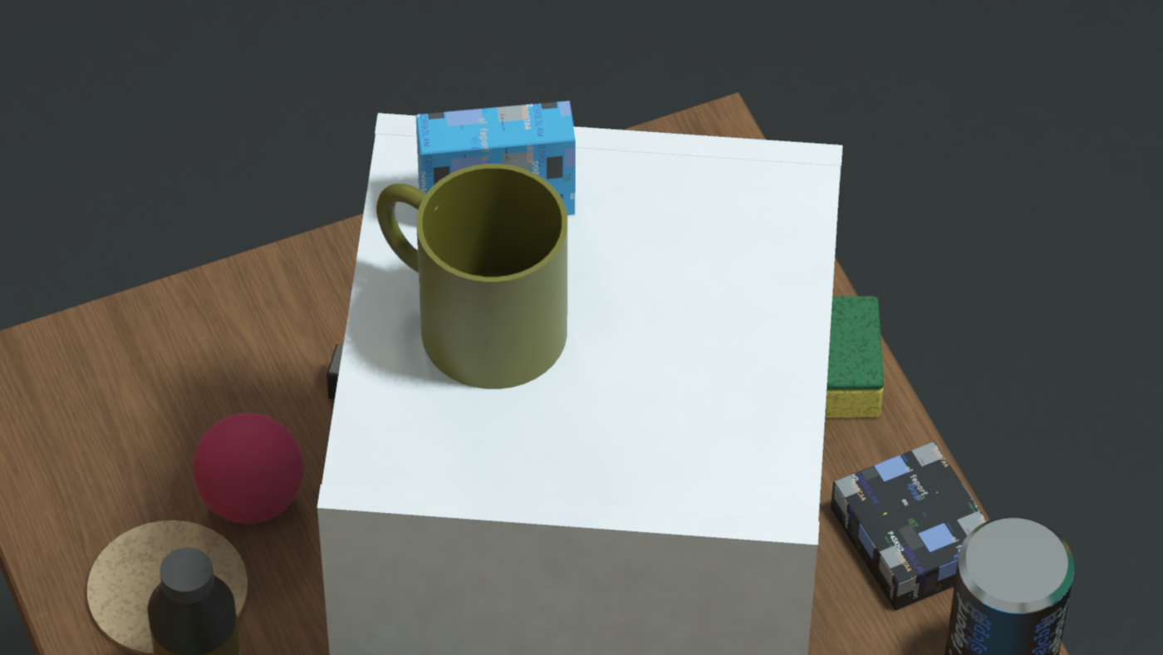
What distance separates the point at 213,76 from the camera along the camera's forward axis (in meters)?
3.534

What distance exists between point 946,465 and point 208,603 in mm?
466

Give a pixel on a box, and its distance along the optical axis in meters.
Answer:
(907, 522), 2.412 meters

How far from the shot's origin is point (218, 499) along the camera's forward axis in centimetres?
240.6

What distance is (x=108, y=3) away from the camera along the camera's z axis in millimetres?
3585

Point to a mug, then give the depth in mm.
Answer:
[487,242], 2160 mm

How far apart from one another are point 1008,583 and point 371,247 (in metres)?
0.410

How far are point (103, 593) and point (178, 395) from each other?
155 millimetres

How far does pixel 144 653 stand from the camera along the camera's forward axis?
2.386m

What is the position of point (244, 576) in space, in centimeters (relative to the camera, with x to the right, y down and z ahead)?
(-20.2, 15.0, 241.7)

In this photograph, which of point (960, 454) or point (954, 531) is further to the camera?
point (960, 454)

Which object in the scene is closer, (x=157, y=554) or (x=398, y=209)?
(x=398, y=209)

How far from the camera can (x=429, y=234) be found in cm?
211.8

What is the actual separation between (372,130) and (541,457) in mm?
1415

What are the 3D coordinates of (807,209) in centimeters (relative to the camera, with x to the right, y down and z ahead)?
(12.4, -6.5, 221.4)

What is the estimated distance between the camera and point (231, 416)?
2.422m

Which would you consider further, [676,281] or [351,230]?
[351,230]

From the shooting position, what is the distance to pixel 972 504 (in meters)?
2.420

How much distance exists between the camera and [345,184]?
3.460 m
